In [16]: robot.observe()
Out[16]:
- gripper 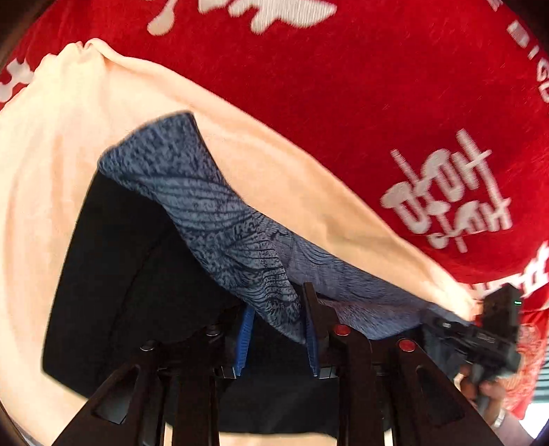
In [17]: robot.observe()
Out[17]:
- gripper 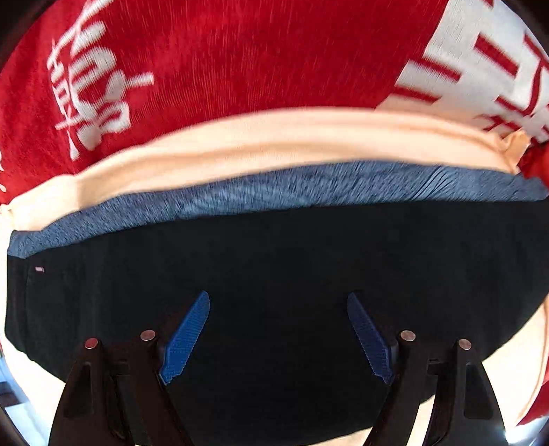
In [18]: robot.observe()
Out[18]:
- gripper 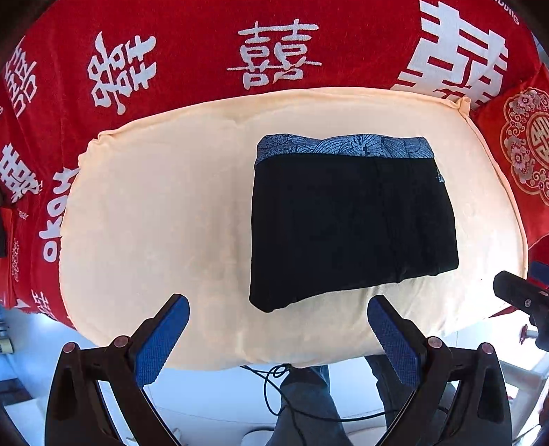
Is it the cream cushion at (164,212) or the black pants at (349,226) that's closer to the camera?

The black pants.

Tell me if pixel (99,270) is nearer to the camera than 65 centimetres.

Yes.

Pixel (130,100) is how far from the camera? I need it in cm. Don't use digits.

Thirty-four centimetres.

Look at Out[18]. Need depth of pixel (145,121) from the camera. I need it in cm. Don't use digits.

Forty centimetres.

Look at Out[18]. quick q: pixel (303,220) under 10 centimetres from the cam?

No.

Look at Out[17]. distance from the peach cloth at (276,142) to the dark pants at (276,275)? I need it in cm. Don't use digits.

Eleven centimetres.

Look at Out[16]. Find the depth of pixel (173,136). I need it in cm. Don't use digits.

Ten centimetres.

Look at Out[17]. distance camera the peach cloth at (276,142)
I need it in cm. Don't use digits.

Seventeen centimetres.

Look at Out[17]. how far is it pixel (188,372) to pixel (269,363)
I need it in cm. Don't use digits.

Seven centimetres.

